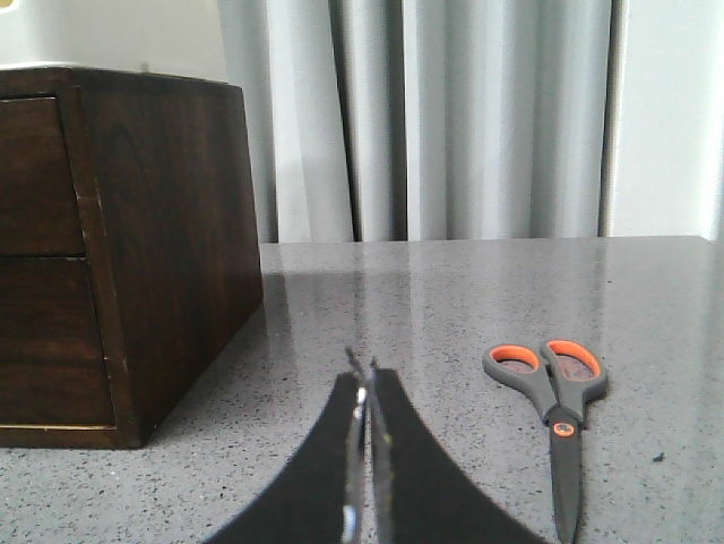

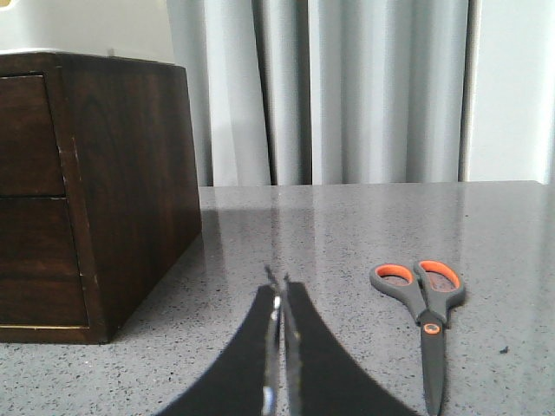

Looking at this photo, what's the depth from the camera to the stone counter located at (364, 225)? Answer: approximately 54.6 cm
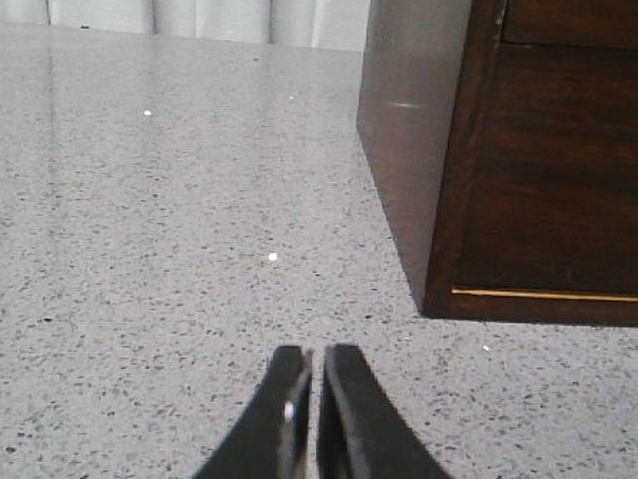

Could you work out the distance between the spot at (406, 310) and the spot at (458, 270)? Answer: approximately 2.9 cm
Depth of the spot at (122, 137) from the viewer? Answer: approximately 45.0 cm
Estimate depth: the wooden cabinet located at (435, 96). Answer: approximately 28.0 cm
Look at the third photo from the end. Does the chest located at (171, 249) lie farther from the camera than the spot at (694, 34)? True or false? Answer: false
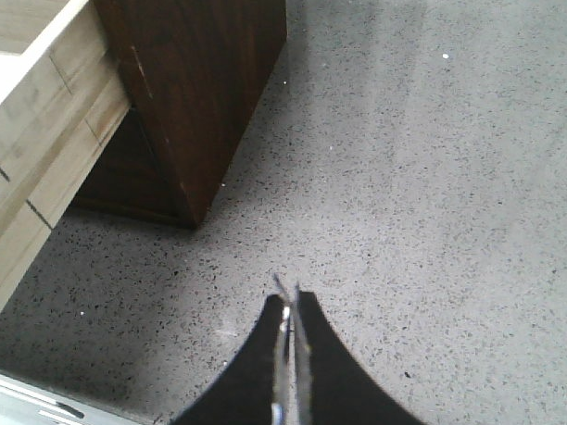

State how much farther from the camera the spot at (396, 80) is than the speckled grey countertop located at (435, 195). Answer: approximately 8.5 cm
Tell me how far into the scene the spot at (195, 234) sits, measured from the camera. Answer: approximately 33.4 cm
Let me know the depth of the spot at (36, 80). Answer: approximately 17.6 cm
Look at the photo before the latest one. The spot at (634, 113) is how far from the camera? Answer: approximately 25.8 cm
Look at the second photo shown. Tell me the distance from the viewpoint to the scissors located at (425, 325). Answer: approximately 31.0 cm
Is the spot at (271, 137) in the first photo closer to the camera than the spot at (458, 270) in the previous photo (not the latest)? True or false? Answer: false
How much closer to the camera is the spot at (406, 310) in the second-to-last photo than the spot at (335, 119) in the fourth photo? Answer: 10.0 cm
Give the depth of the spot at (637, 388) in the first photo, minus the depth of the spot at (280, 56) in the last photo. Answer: -10.0 cm
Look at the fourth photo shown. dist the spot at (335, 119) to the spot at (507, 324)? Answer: approximately 21.2 cm
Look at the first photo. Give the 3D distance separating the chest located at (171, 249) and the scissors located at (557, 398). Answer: approximately 25.7 cm
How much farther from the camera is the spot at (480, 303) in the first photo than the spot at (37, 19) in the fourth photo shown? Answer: 25.2 cm
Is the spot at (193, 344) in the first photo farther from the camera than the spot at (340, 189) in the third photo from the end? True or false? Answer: false
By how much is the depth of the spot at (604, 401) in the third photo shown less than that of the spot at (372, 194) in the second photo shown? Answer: 43.2 cm
